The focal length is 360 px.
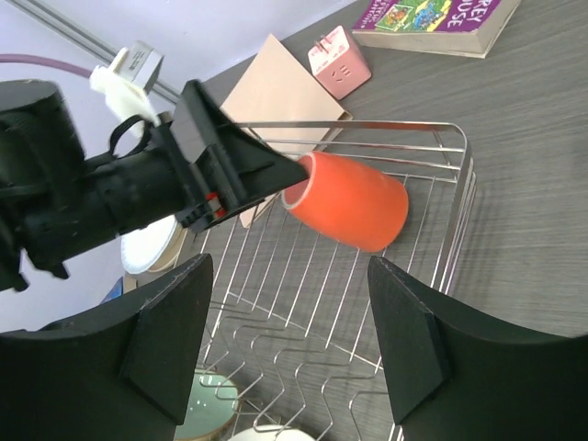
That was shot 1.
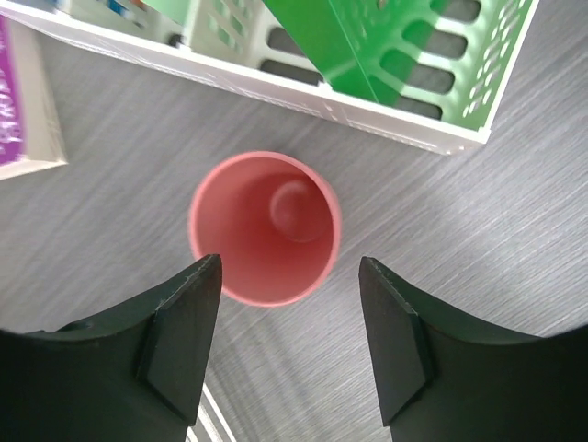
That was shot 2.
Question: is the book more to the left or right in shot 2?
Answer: Left.

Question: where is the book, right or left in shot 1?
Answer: Right.

